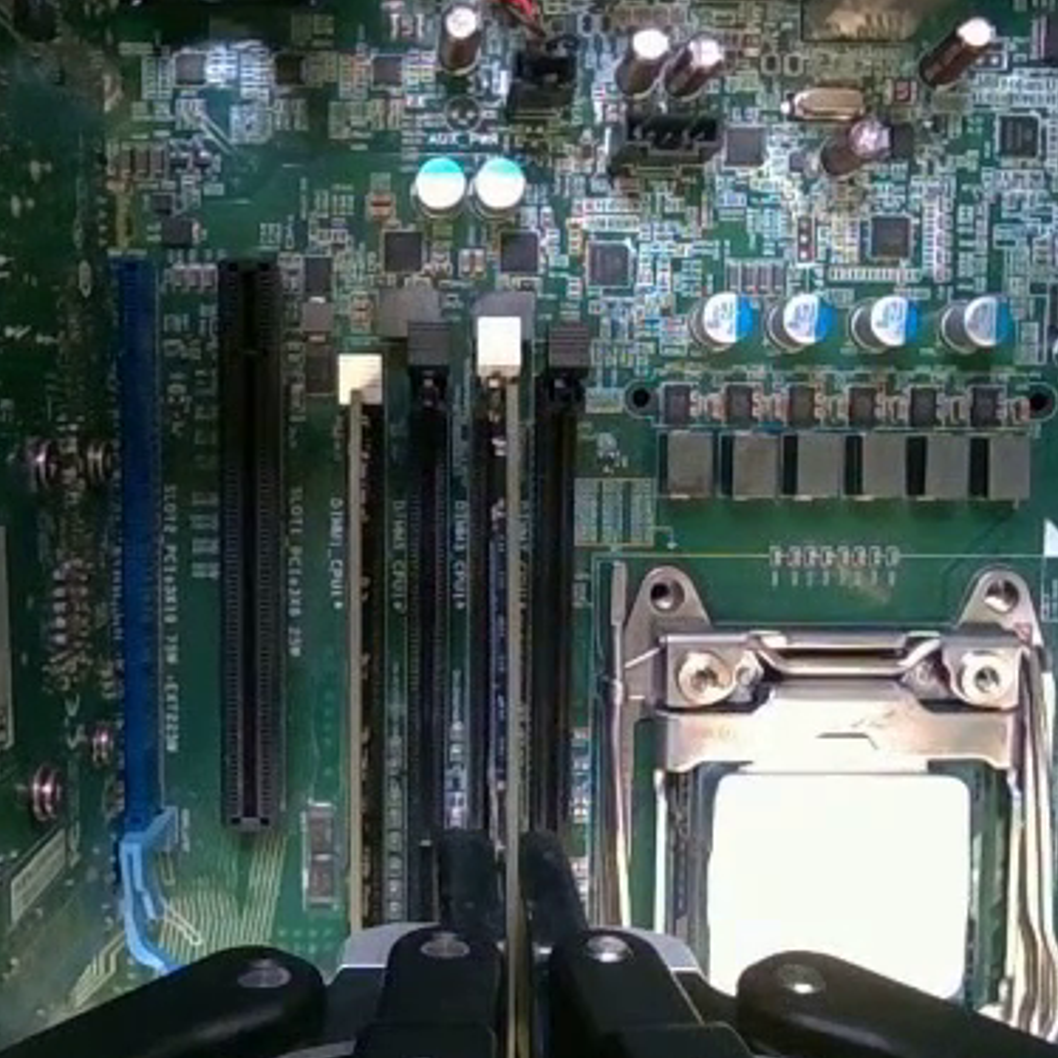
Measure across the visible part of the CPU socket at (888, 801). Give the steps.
Physical span ≈ 7.4 cm
Edge pixels: (610, 799), (1054, 803)
Span in the image = √((1054 - 610)² + (803 - 799)²) = 444 px
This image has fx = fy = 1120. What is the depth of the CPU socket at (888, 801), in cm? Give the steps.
Depth = focal length × physical span / span in the image = 1120 × 7.4 / 444 = 18.7 cm
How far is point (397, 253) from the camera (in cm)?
18.0
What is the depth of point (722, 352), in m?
0.182
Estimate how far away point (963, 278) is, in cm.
18.2
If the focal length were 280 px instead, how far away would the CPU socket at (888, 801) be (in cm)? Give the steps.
Depth = focal length × physical span / span in the image = 280 × 7.4 / 444 = 4.7 cm
